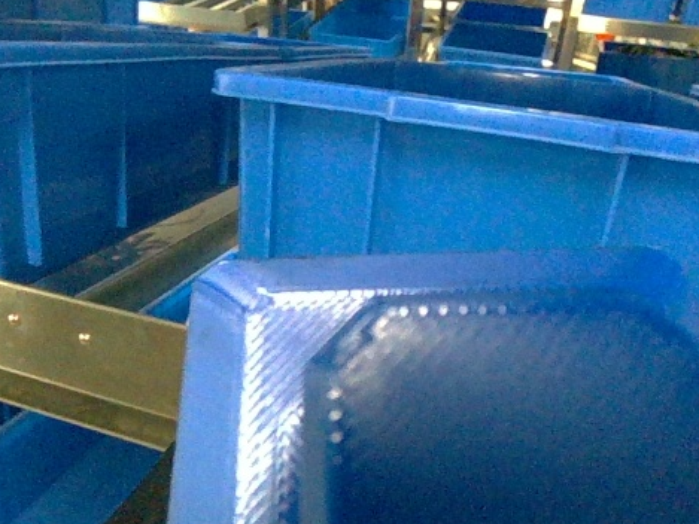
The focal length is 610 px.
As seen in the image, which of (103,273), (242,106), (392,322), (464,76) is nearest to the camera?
(392,322)

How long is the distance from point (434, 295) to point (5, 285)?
39.6 centimetres

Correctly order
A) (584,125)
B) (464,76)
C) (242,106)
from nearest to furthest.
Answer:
1. (584,125)
2. (242,106)
3. (464,76)

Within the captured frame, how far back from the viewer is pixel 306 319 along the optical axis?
7.1 cm

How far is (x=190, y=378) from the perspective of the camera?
3.16 inches

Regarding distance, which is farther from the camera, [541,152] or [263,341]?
[541,152]

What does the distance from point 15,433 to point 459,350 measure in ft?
2.97

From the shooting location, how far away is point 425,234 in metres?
0.37

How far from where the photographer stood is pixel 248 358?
70 millimetres

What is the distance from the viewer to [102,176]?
0.47 metres

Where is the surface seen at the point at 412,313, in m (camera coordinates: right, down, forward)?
(0.007, 0.006, 0.069)

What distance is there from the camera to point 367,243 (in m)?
0.38

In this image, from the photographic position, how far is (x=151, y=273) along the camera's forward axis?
489mm

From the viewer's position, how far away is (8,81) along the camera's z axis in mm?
385

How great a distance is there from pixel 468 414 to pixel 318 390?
16mm

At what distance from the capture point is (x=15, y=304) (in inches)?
15.54

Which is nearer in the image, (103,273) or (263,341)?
(263,341)

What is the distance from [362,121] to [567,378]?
308mm

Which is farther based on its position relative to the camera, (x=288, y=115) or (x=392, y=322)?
(x=288, y=115)

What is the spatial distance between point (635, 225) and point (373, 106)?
0.16 metres

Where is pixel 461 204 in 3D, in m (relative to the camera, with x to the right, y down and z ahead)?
(0.067, -0.034, 0.358)

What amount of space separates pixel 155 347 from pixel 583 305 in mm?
369

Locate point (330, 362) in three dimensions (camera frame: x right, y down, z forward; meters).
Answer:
(-0.002, 0.011, 0.066)
